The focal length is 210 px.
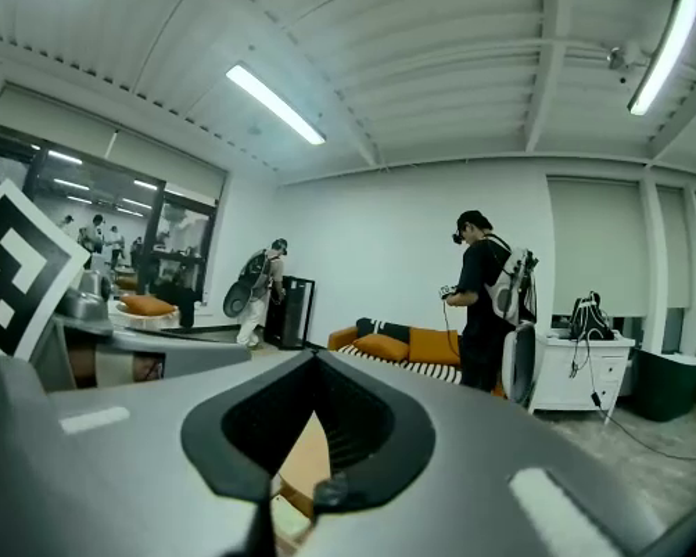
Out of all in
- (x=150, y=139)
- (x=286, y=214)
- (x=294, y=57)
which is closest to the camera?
(x=294, y=57)

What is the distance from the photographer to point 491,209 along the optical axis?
206.4 cm

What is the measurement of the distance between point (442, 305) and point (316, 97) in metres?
2.44

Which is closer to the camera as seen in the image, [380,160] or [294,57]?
[294,57]

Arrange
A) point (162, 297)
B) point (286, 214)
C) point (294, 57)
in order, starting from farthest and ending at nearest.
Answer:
point (286, 214) → point (162, 297) → point (294, 57)

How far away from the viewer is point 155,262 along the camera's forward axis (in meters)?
2.12

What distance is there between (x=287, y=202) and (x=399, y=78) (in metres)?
2.60

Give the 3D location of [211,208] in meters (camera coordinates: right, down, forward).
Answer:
(-2.031, -1.012, 2.599)

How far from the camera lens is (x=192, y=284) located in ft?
8.50

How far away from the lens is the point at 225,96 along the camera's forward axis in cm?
142.1

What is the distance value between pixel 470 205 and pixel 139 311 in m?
3.80

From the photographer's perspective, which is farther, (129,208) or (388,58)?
(129,208)

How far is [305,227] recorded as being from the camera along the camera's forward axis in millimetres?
3142

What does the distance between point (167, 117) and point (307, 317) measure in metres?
3.27

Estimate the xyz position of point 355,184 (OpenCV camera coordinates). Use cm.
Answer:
(13.3, -132.9, 281.1)

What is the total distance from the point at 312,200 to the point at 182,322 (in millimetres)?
2708

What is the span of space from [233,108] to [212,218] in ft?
5.35

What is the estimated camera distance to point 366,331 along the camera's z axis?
2.51 meters

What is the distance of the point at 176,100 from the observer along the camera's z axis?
1327mm

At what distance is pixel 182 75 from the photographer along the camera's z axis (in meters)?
1.03

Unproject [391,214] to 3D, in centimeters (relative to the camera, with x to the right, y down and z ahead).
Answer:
(56.8, -80.5, 257.7)

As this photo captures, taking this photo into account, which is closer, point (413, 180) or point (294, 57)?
point (294, 57)

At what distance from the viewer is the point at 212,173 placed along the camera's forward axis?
2466 mm
